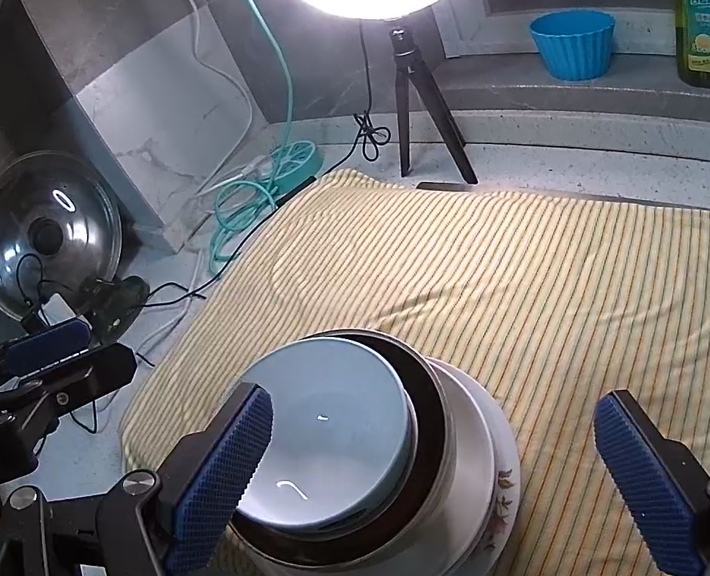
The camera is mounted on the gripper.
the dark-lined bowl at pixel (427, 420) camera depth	215 millimetres
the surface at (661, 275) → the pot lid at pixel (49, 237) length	847 millimetres
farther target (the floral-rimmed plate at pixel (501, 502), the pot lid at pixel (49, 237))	the pot lid
